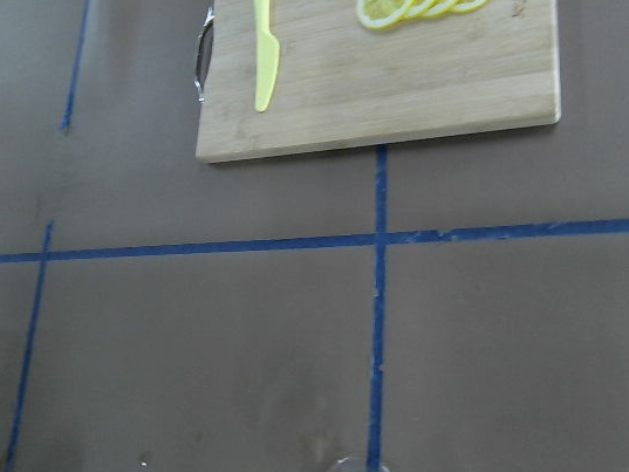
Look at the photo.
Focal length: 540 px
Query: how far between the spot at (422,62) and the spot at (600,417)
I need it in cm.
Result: 30.0 centimeters
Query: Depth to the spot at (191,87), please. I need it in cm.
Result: 58.0 centimeters
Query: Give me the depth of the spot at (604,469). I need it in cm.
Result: 34.9 centimeters
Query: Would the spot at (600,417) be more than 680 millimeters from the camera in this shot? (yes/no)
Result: No
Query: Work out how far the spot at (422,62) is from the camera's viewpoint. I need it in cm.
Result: 44.9 centimeters
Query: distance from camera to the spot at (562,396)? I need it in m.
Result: 0.368 meters
